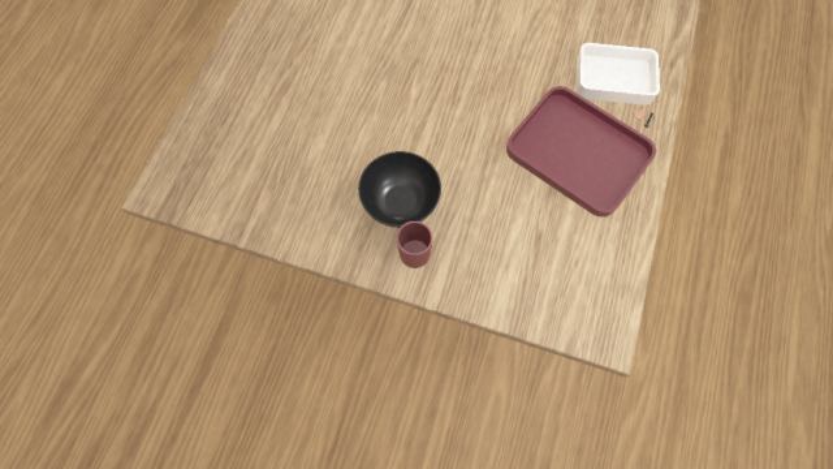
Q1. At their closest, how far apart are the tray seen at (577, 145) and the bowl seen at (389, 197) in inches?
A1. 6.4

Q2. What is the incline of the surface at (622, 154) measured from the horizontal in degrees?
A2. 0

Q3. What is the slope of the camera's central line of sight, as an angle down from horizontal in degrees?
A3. 69

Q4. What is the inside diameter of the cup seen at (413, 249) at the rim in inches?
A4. 2.2

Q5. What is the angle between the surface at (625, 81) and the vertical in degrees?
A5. 90

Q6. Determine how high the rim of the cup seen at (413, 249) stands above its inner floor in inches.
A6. 3.2

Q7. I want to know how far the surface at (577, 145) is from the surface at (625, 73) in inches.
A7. 8.2

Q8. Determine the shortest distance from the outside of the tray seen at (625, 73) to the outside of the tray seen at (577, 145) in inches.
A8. 0.5

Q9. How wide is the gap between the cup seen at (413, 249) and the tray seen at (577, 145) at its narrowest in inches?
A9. 9.6

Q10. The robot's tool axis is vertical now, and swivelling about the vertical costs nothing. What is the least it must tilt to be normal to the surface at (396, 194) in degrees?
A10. 0

